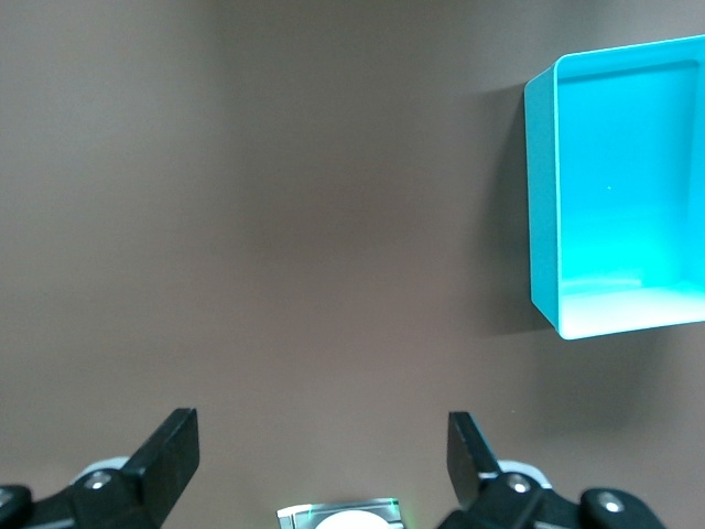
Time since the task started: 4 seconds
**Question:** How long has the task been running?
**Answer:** The task has been running for 4 seconds.

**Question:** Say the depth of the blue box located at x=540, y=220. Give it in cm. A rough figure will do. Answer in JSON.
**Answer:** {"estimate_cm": 53}

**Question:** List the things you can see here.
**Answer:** There is a blue bin, two black gripper fingers, and a partly visible clear and white object on a plain surface.

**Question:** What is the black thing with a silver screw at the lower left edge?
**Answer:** A gripper finger

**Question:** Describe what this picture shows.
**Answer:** A robot gripper's two black fingers reach in from the bottom over a plain grey-brown surface, with an open bright blue bin at the upper right and part of a clear and white object at the bottom edge.

